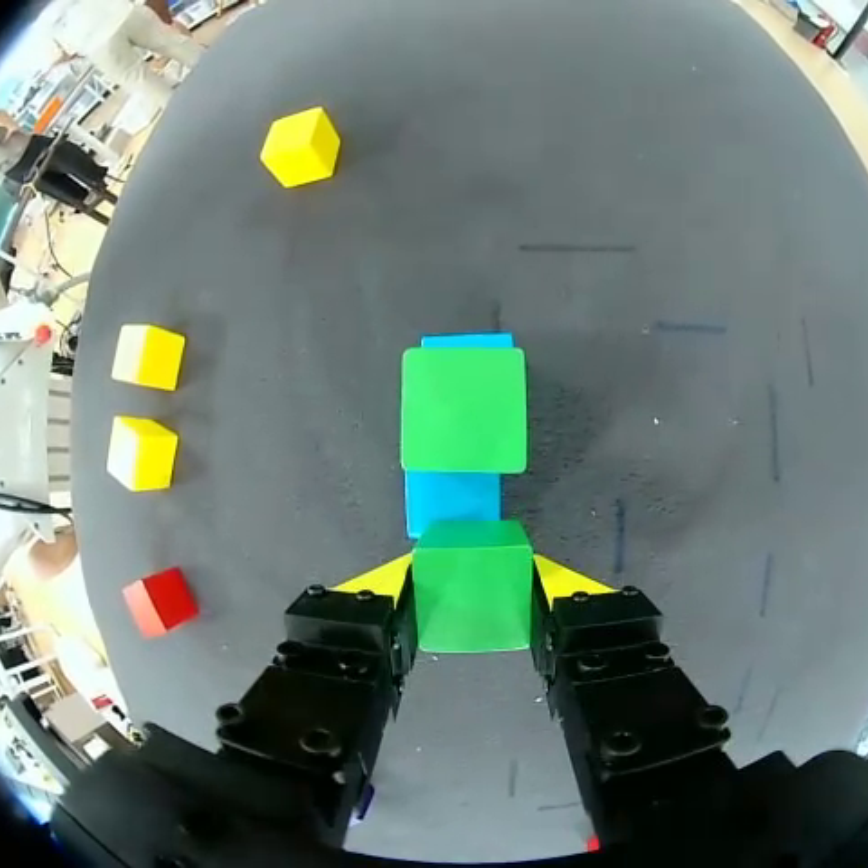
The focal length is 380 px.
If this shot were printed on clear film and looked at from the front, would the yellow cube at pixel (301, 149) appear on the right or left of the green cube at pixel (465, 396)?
Left.
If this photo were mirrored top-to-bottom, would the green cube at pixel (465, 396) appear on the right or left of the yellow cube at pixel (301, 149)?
Right.
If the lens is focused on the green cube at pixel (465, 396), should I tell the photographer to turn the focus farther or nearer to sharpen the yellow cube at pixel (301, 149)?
Farther.
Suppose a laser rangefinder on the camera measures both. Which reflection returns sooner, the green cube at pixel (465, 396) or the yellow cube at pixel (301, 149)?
The green cube.
